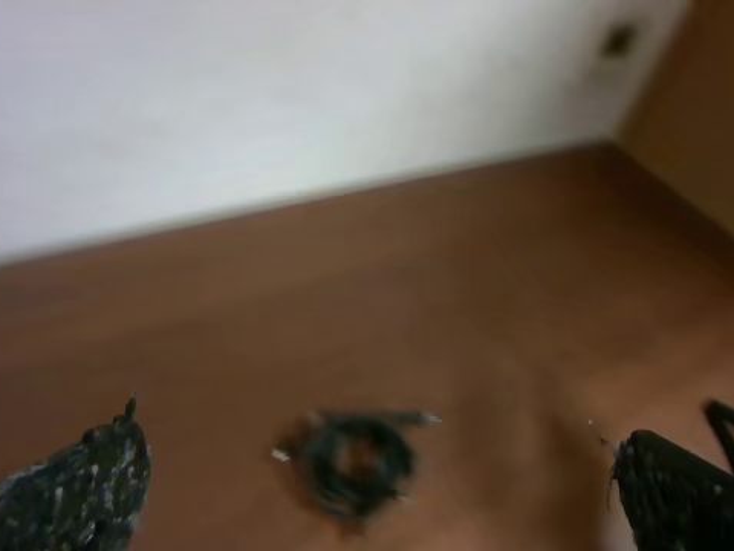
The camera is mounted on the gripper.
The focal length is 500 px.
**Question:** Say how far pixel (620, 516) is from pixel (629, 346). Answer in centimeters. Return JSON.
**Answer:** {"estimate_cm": 23.9}

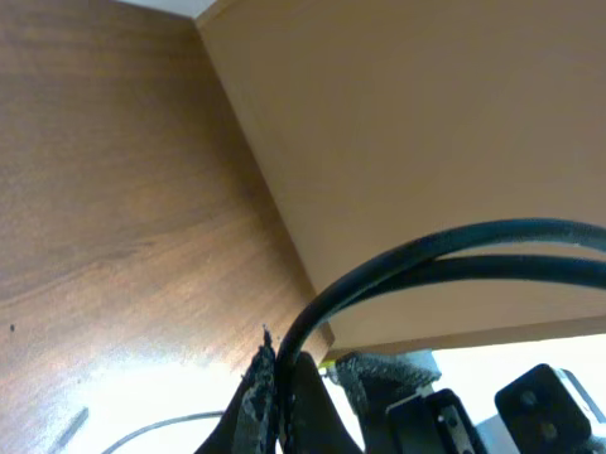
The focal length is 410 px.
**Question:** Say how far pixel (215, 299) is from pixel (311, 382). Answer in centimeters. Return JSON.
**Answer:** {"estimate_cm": 63.8}

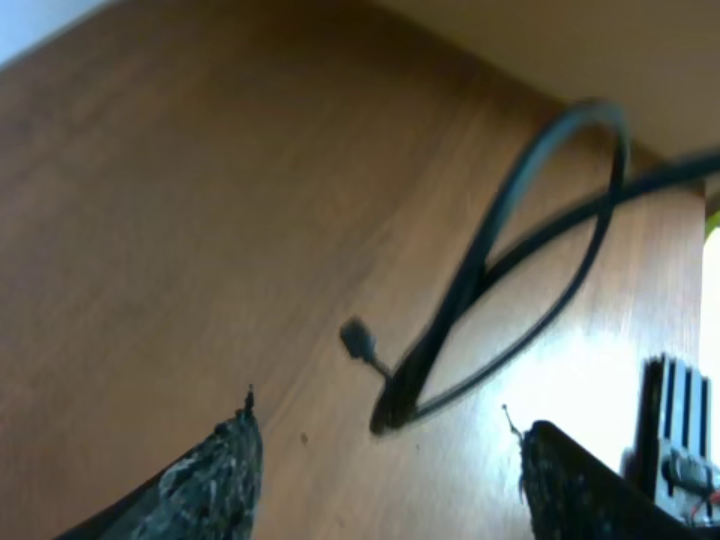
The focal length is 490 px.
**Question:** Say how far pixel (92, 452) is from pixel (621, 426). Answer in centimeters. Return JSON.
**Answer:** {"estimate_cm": 46.4}

